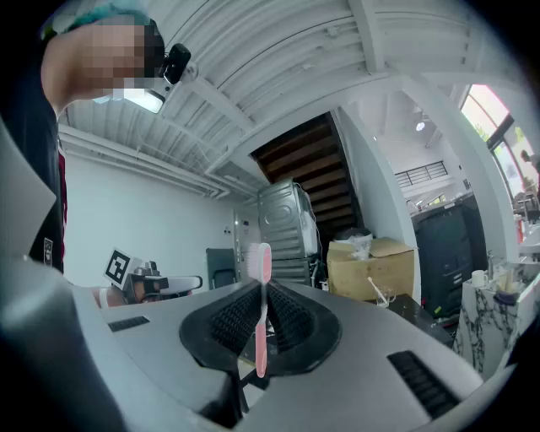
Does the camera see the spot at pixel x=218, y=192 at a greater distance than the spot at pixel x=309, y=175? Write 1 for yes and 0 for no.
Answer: 1
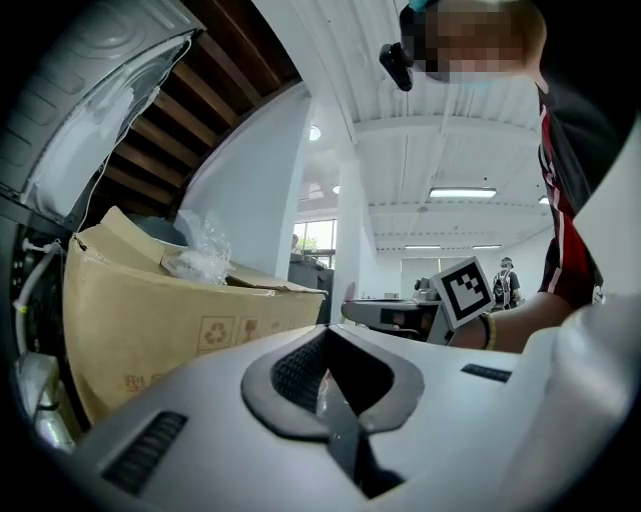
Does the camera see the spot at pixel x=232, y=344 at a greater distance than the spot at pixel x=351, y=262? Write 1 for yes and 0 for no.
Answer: 0
